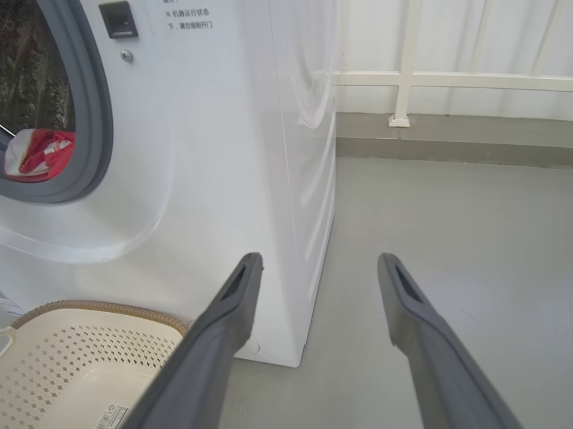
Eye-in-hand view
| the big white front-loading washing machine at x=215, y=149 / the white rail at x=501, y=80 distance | 1094 mm |
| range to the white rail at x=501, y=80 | 923 mm |
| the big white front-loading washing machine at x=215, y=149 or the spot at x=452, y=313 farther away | the spot at x=452, y=313 |
